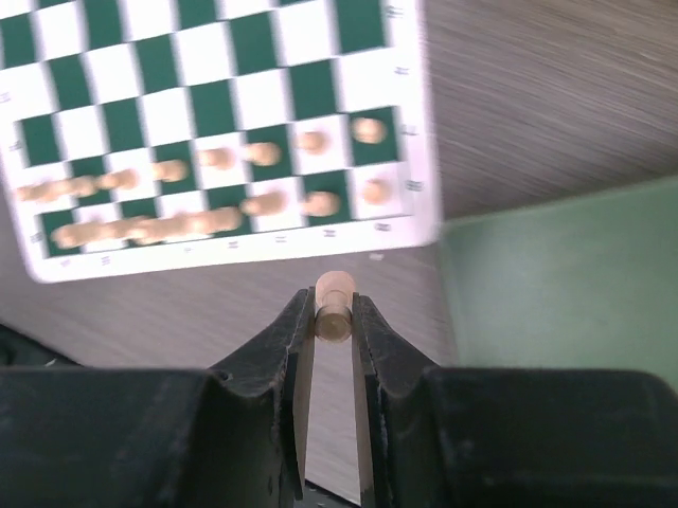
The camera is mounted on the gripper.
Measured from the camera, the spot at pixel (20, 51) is 31.1 cm away.
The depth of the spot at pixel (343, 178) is 28.6 cm.
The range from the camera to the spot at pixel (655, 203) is 25.6 cm.
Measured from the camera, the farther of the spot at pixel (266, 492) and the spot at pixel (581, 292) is the spot at pixel (581, 292).
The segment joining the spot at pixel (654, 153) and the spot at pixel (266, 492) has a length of 29.4 cm.
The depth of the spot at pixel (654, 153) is 25.3 cm.
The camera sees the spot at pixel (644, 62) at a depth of 24.6 cm.
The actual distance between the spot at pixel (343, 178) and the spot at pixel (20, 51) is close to 26.6 cm.
